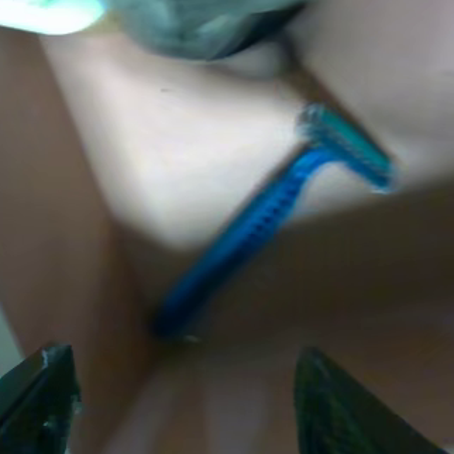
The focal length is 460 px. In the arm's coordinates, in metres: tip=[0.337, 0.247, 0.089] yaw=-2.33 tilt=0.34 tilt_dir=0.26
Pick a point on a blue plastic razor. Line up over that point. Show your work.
Blue plastic razor: pixel (247, 238)
Going straight down, the gripper lands at: (249, 247)
Error right in the picture ≈ -0.001 m
Error up in the picture ≈ 0.004 m
Picture right, in the arm's axes = (cos(yaw), sin(yaw)) = (cos(-2.33), sin(-2.33)) = (-0.688, -0.725)
Picture up, in the arm's axes = (-sin(yaw), cos(yaw)) = (0.725, -0.688)
Move = error right × picture right + error up × picture up = -0.001 × (-0.688, -0.725) + 0.004 × (0.725, -0.688) = (0.004, -0.002) m
New position = tip + move = (0.337, 0.247) + (0.004, -0.002) = (0.341, 0.245) m
Length of the move = √(0.004² + (-0.002)²) = 0.004 m
Lined up already (within 0.02 m)? 0.004 < 0.02, so yes
